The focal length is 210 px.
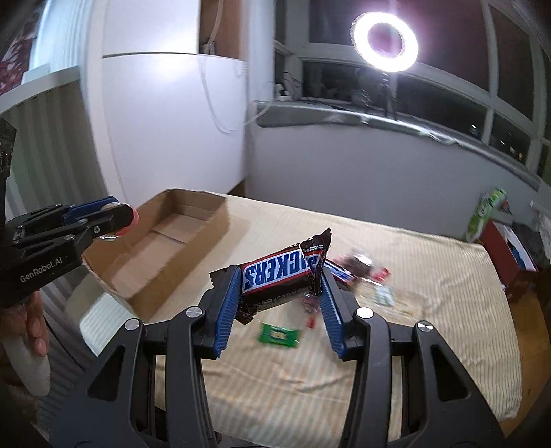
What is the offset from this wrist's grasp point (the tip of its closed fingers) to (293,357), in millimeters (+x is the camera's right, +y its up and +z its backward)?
(19, -123, -77)

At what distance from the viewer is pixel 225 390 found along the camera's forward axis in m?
0.166

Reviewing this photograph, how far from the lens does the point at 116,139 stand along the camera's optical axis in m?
0.311

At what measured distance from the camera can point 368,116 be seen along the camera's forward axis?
26.04 inches

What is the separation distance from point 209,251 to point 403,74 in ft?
5.131

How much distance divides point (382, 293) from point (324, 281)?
0.659 feet

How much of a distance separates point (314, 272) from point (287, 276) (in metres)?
0.015

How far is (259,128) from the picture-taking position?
81.9 centimetres

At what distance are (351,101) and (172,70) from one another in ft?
4.033

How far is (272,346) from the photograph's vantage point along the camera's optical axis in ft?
0.715

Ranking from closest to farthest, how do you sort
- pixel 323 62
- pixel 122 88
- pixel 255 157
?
1. pixel 122 88
2. pixel 255 157
3. pixel 323 62

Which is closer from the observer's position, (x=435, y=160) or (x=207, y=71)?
(x=207, y=71)

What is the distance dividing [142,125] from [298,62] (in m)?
1.295

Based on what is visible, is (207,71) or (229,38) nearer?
(207,71)

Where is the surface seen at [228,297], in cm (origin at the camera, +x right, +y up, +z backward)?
(-2.0, -3.3, -8.4)

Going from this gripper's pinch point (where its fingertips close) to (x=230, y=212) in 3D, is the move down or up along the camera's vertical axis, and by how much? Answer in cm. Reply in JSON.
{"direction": "up", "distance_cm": 4.8}

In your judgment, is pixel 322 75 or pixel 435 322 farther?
pixel 322 75

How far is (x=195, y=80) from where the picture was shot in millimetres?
474

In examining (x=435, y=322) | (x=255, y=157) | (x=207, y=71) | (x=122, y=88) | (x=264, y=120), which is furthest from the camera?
(x=255, y=157)

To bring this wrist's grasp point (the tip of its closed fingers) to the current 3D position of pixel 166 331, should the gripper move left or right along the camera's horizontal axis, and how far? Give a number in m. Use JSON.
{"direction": "left", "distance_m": 0.041}

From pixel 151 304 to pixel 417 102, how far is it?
1693 mm

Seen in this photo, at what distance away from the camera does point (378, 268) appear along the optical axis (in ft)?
0.992

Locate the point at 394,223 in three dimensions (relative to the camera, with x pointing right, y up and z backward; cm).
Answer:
(52.3, -2.3, -84.2)

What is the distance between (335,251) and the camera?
14.21 inches

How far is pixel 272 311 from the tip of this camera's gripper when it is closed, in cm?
15.8

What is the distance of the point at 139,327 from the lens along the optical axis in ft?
0.186

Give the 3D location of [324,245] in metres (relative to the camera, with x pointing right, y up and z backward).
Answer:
(0.028, -0.016, -0.119)
